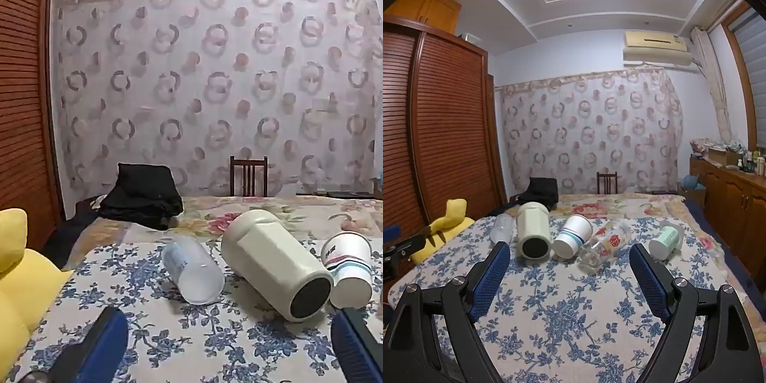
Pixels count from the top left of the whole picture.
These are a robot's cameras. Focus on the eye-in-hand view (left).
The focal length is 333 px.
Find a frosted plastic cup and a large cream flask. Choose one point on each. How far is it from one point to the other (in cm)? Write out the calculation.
Frosted plastic cup: at (192, 269), depth ~ 37.4 cm
Large cream flask: at (277, 263), depth ~ 34.7 cm
Gap in the image plane ~ 9.3 cm
Depth gap = 37.4 - 34.7 = 2.7 cm
Straight-line distance = sqrt(gap in the image plane**2 + depth gap**2) = sqrt(9.3**2 + 2.7**2) = 9.7 cm
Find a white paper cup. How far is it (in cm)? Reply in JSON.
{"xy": [347, 269], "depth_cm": 36.0}
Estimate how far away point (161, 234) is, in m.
1.196
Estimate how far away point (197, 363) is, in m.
0.297
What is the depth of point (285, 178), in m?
2.259
